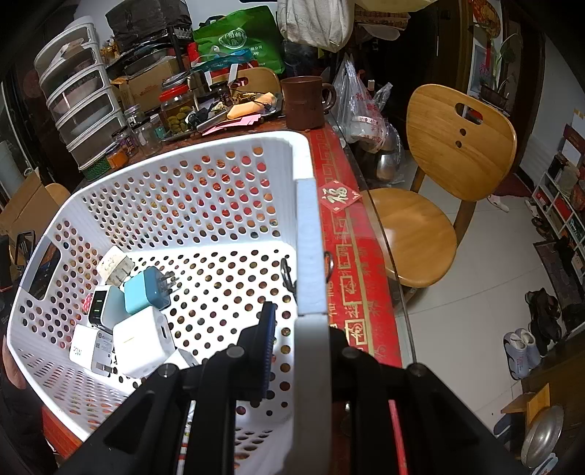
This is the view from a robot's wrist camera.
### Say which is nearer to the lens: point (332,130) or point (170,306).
Point (170,306) is nearer the lens.

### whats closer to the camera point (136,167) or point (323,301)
Pretty sure it's point (323,301).

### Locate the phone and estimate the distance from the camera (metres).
I'd need a view that shows the phone, and this one doesn't.

